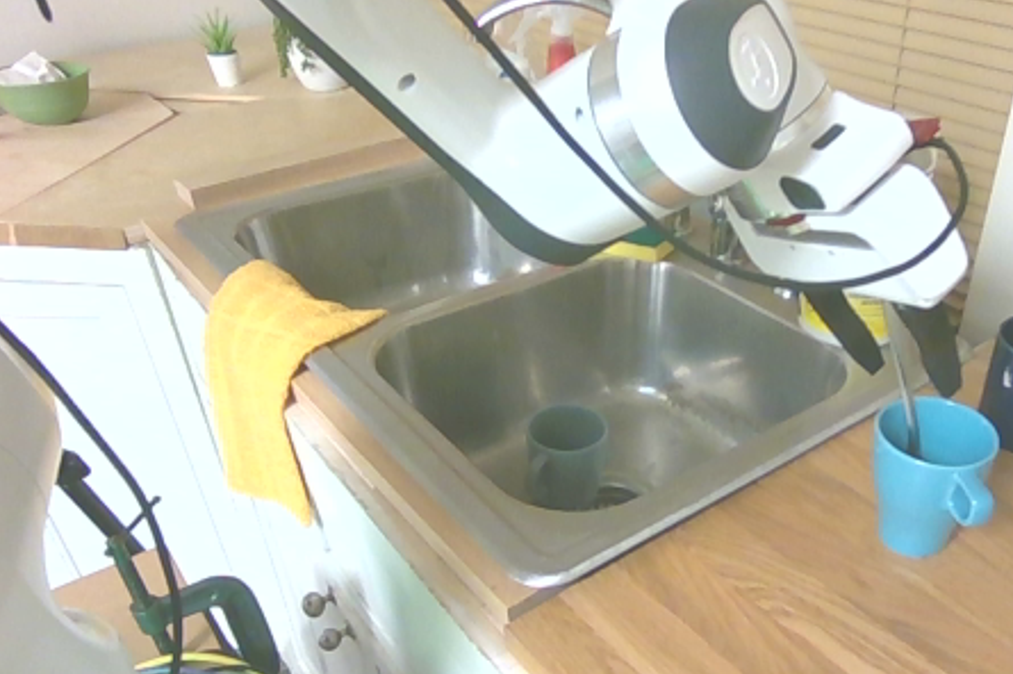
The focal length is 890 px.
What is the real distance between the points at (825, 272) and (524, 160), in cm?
22.5
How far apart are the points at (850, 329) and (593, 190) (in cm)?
27.6
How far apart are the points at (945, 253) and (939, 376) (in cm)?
11.1
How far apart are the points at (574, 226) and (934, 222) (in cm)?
19.9
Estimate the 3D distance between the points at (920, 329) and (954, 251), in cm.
6.8
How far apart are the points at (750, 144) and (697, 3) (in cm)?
6.8
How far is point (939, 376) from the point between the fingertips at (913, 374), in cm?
5.5
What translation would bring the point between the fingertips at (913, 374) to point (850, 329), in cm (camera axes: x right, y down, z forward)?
-4.2, -3.5, 1.7
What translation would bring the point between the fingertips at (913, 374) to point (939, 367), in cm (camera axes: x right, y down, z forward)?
-0.3, -0.1, -6.0
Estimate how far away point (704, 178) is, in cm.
44.6
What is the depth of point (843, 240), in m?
0.546
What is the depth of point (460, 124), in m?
0.450
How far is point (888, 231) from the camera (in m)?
0.490
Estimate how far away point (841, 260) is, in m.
0.562
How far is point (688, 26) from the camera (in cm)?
41.2
